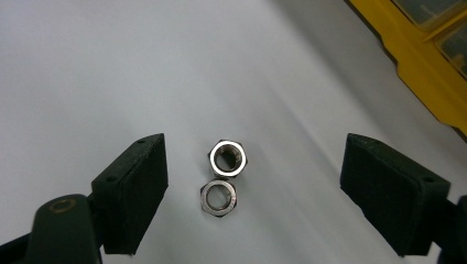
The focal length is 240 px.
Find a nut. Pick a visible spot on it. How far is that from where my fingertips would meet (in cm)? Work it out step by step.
Where the fingertips would meet: pixel (251, 145), depth ≈ 11.2 cm
Nut: pixel (227, 150), depth ≈ 15.4 cm
Forward = object depth − fingertip depth = 15.4 − 11.2 = 4.2 cm
Right of the fingertips ≈ -1.2 cm
Down from the fingertips ≈ 0.5 cm
Distance = √(forward² + right² + down²) = √(4.2² + (-1.2)² + 0.5²) = 4.4 cm
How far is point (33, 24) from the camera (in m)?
0.16
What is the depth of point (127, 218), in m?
0.07
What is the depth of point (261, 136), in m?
0.16
